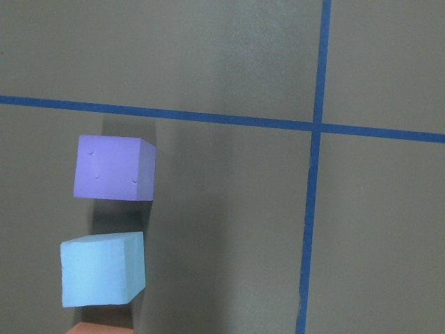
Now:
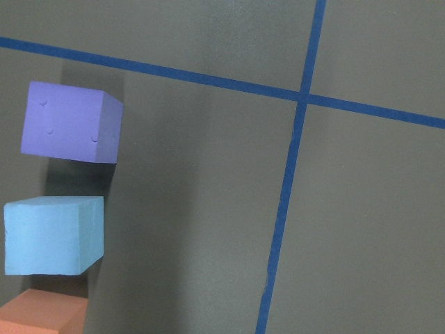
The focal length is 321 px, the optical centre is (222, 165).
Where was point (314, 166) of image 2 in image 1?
[334, 189]
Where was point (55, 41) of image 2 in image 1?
[95, 99]
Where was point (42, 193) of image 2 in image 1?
[90, 232]
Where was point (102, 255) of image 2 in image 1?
[144, 285]
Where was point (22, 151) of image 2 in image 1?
[74, 195]
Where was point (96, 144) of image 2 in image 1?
[136, 184]
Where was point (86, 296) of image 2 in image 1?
[131, 326]
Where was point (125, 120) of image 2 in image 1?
[158, 161]
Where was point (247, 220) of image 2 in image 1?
[275, 245]
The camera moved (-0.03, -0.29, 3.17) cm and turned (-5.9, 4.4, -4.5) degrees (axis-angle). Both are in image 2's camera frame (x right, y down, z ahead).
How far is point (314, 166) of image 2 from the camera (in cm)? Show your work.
In image 1: (334, 189)
Lens distortion: small
With the camera's turn undone = (334, 189) rotated by (5.9, -4.4, 4.5) degrees = (306, 163)
Disparity in x = 306 − 314 = -8 px, too small to triangulate
Depth ≈ 33.3 cm
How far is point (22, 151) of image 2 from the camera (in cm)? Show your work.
In image 1: (74, 195)
Lens distortion: small
With the camera's turn undone = (74, 195) rotated by (5.9, -4.4, 4.5) degrees = (43, 149)
Disparity in x = 43 − 22 = 21 px
Pixels from centre = 43 − 222 = -179 px
Depth = (focal length × move right − pixels from centre × move ahead) ÷ disparity = (321 × (-0.03) − (-179) × 3.17) ÷ 21 = (-9.63 − (-567.43)) ÷ 21 = 557.8 ÷ 21 = 26.6 cm
